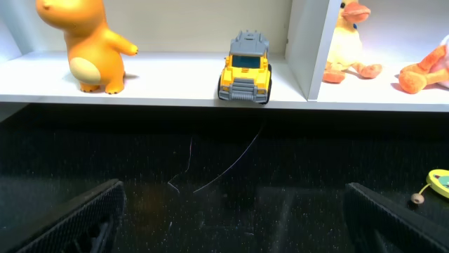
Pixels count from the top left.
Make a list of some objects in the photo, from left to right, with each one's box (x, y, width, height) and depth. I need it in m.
1. white shelf: [0, 52, 306, 56], 0.351 m
2. orange dinosaur figurine: [36, 0, 102, 94], 0.276 m
3. yellow toy truck: [217, 31, 55, 73], 0.253 m
4. white shelf: [316, 63, 133, 49], 0.313 m
5. yellow duck plush toy: [323, 0, 59, 84], 0.356 m
6. orange dinosaur figurine: [399, 35, 50, 58], 0.305 m

